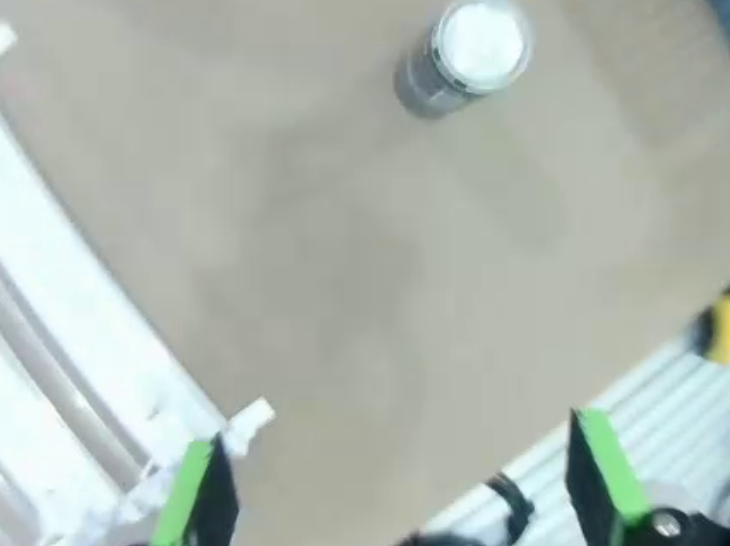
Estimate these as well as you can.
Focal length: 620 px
The spot at pixel 77,29 appears at a camera distance of 41.5 cm.
From the viewpoint of this photo, the spot at pixel 629,154 is 48.0 cm away.
The estimated distance from the spot at pixel 115,483 to the spot at pixel 525,408 is 34.2 cm.
The camera's distance to the spot at pixel 708,399 is greater than its distance to the spot at pixel 35,255 by 24.8 cm.
The spot at pixel 77,29 and the spot at pixel 629,154 are 45.5 cm apart.
The estimated distance from the spot at pixel 538,293 to the spot at pixel 35,255 is 39.6 cm.
The spot at pixel 525,408 appears at a camera distance of 49.5 cm.
